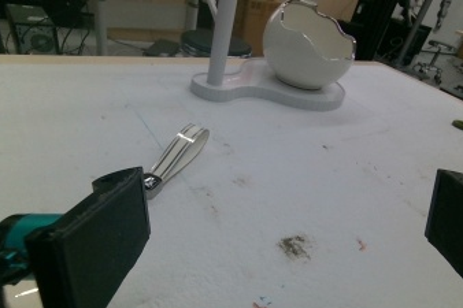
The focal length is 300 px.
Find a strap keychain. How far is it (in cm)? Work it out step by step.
Location: (185, 147)
Endpoints: (164, 151), (181, 167)
Apparent span = sqrt((181 - 164)^2 + (167 - 151)^2) = 23 px
Real span ≈ 1.8 cm
Distance = focal length * real span / apparent span = 300 * 1.8 / 23 = 23.5 cm
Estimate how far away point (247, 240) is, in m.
0.204
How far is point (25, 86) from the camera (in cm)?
29.7
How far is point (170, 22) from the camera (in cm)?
188.7
